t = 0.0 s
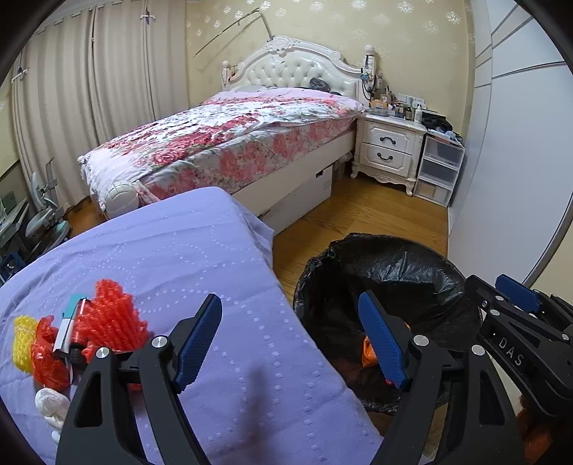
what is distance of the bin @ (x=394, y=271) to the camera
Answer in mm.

329 mm.

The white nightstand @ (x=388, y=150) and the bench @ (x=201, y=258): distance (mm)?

1641 mm.

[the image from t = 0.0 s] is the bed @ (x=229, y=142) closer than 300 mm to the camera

No.

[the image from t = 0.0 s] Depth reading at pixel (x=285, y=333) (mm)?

150 mm.

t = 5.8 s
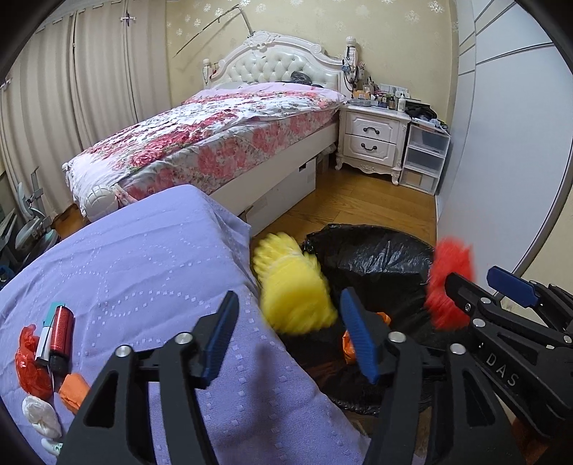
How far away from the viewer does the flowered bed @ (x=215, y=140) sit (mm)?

658 mm.

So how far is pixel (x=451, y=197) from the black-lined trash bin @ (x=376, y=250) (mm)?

1043 mm.

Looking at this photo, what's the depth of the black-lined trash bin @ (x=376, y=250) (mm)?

331 mm.

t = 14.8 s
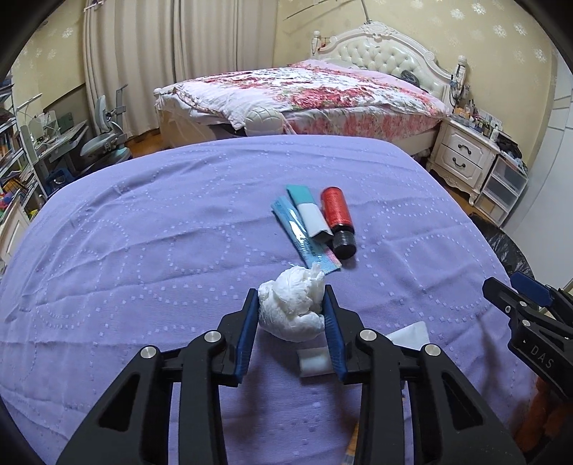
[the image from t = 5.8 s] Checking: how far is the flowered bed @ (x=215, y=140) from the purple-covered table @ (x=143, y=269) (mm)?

610 mm.

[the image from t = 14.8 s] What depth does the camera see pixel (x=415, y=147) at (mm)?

1219 mm.

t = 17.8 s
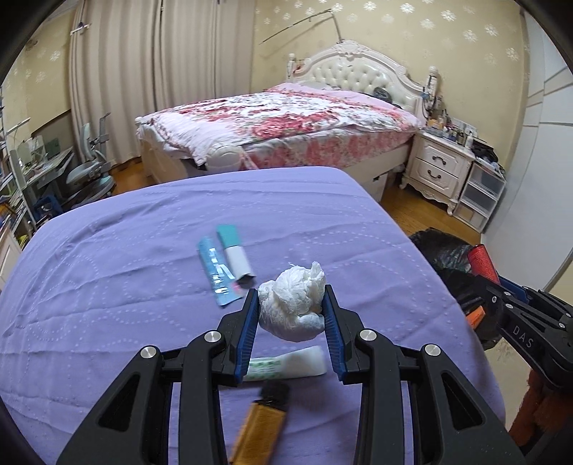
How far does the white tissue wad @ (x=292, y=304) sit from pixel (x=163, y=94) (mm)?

2915 mm.

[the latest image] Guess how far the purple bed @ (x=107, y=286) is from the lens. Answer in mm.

185 mm.

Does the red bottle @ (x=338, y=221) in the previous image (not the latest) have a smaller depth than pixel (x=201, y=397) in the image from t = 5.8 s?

No.

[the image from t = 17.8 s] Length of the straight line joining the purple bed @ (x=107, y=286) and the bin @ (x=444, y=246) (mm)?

596 mm.

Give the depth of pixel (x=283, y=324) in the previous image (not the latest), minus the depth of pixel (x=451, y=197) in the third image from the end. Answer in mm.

-882 mm.

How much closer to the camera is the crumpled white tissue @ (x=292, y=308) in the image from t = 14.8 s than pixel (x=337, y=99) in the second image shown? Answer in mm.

1181 mm.

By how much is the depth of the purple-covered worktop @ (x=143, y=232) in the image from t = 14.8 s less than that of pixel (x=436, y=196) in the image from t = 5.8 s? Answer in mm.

1273 mm.

